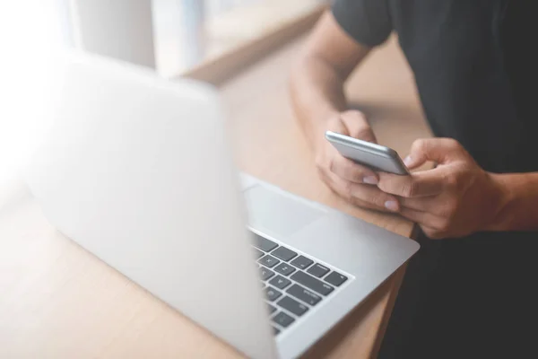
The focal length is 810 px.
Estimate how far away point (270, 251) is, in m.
0.943
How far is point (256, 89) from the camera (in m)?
1.459
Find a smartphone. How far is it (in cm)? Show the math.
Position in the image: (368, 153)
Edges: (325, 136), (408, 170)
Size in the image = sqrt((408 - 325)^2 + (170 - 136)^2) = 90 px
Real size: about 10.7 cm
Depth = focal length * real size / size in the image = 810 * 10.7 / 90 = 96.3 cm
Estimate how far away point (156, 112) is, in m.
0.715
